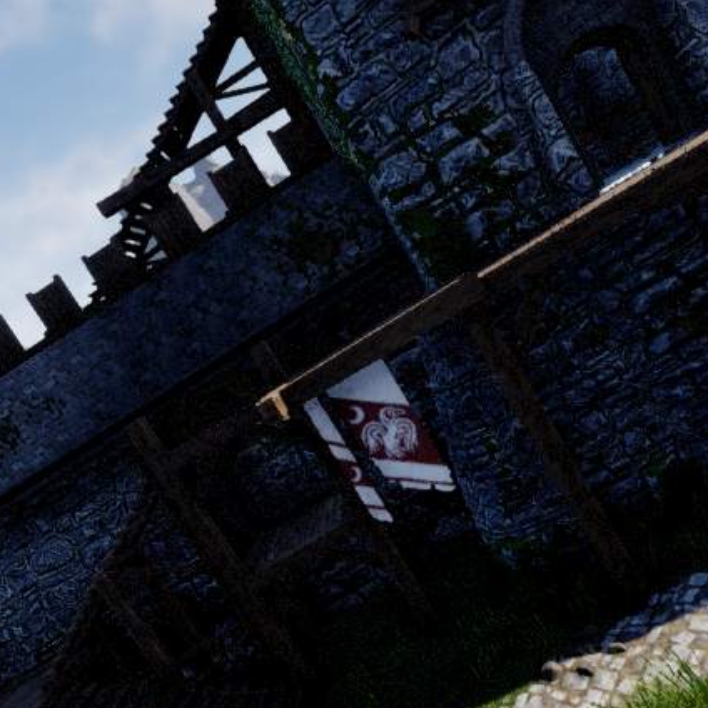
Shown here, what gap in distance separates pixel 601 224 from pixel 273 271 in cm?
771

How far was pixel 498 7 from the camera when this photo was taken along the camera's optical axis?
10.9 metres

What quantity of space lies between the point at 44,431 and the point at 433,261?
1083 cm

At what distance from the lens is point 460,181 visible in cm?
1126

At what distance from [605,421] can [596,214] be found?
13.8 ft

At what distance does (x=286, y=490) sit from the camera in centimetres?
1431

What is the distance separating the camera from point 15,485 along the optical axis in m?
13.6

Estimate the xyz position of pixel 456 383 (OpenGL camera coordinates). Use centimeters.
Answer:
(204, -63, -1079)

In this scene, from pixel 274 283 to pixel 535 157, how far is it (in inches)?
253

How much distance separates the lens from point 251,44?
1611 centimetres

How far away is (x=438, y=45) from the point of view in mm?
11051

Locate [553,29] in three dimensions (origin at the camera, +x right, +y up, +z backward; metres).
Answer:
(4.03, 6.54, -11.67)

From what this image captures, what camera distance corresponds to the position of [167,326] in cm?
1355

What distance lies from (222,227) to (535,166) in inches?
307

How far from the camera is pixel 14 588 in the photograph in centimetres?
1436

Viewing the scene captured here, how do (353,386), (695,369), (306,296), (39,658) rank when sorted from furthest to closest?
(39,658) > (306,296) > (695,369) > (353,386)

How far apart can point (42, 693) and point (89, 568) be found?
360cm

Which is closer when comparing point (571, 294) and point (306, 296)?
point (571, 294)

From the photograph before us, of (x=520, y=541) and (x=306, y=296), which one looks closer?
(x=520, y=541)

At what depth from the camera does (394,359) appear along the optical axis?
46.5ft

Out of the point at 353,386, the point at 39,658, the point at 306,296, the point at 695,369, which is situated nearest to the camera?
the point at 353,386

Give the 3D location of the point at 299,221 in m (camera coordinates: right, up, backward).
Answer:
(-1.36, 3.21, -13.47)
